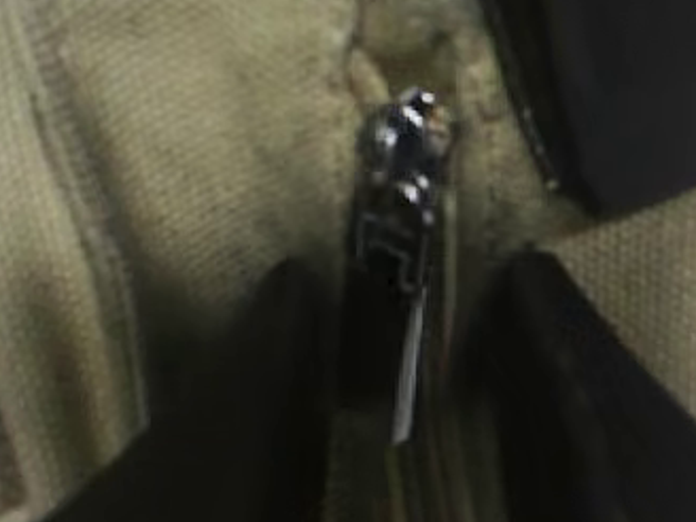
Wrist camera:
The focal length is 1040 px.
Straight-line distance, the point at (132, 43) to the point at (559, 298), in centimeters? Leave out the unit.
5.2
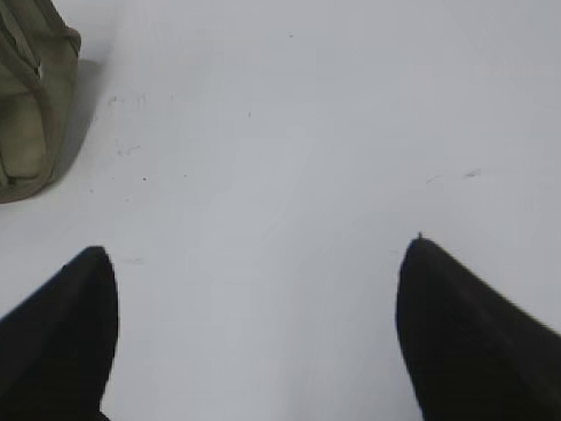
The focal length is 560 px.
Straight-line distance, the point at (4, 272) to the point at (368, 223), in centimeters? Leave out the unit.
23.7
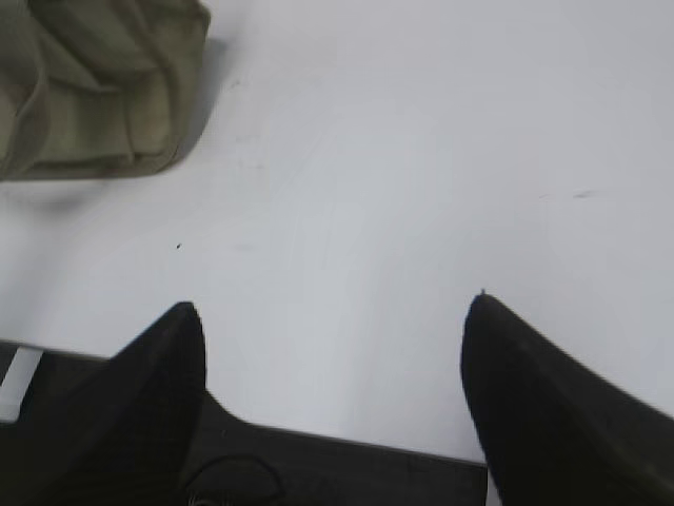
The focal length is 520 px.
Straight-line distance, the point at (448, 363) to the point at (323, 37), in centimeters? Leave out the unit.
29.0
